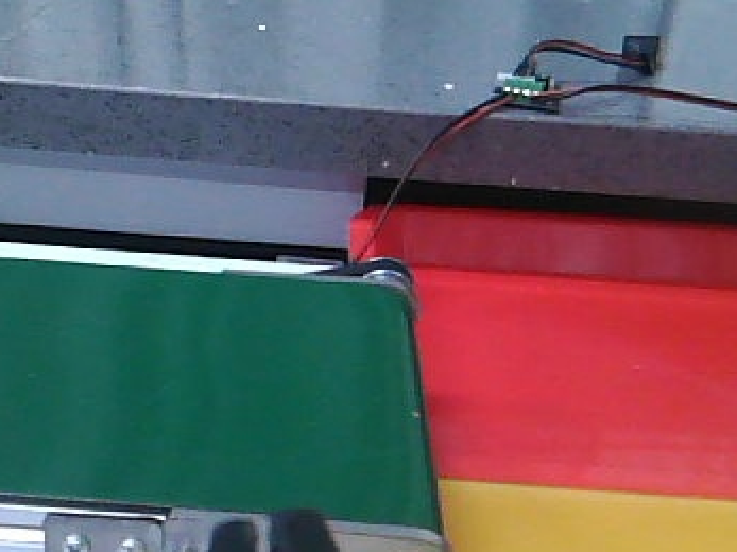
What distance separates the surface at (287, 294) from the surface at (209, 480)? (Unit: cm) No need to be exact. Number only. 12
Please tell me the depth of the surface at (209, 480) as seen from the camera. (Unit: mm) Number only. 295
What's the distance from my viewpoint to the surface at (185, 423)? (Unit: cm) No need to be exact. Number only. 32
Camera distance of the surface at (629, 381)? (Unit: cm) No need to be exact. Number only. 51
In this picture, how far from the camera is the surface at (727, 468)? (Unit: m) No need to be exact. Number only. 0.45
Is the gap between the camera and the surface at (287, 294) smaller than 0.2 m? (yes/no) no
